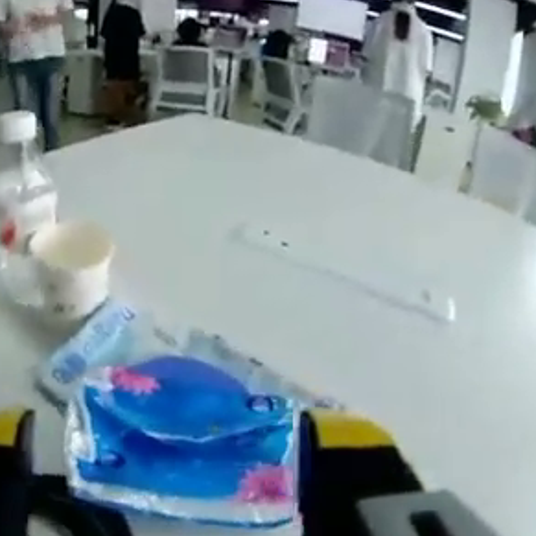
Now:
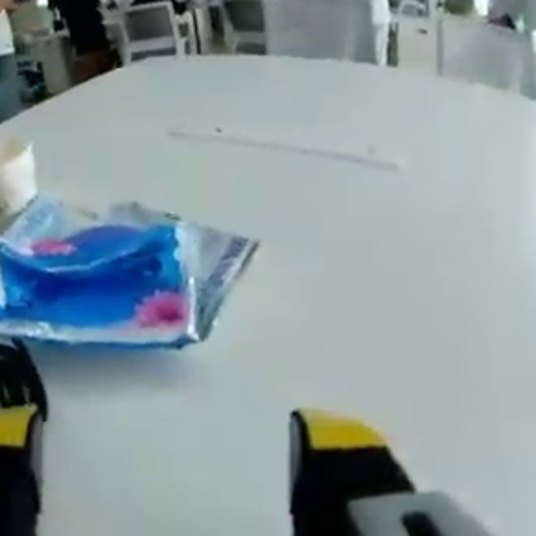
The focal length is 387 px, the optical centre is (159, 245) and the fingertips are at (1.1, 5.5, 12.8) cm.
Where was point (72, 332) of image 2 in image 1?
[176, 505]
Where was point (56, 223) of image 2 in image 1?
[125, 339]
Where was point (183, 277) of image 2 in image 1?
[287, 452]
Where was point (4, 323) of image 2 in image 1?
[99, 486]
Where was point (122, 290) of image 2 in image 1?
[224, 460]
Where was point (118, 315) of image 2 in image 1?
[221, 489]
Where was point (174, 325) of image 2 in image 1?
[276, 502]
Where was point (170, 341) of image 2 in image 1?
[272, 521]
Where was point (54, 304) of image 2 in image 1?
[152, 467]
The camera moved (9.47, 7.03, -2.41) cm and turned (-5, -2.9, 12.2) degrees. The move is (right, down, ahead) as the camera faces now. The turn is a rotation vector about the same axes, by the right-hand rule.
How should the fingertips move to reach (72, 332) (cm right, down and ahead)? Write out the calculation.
Match in image 1: (176, 505)
Lens distortion: too large to triangulate
Estimated depth ≈ 20.7 cm
Right of the camera ≈ -4.8 cm
Down from the camera ≈ 4.8 cm
From the fingertips = (right, down, depth) - fingertips = (-4.8, 4.8, 20.7) - (1.1, 5.5, 12.8) = (-5.9, -0.7, 7.9) cm
Between the fingers? no
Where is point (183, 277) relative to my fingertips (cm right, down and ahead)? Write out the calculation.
Match in image 1: (287, 452)
Lens distortion: too large to triangulate
Estimated depth ≈ 22.5 cm
Right of the camera = (x - centre x) · depth / focal length = (183 - 159) · 22.5 / 387 = 1.4 cm
Down from the camera = (y - centre y) · depth / focal length = (277 - 245) · 22.5 / 387 = 1.9 cm
From the fingertips = (right, down, depth) - fingertips = (1.4, 1.9, 22.5) - (1.1, 5.5, 12.8) = (0.3, -3.6, 9.7) cm
Between the fingers? no
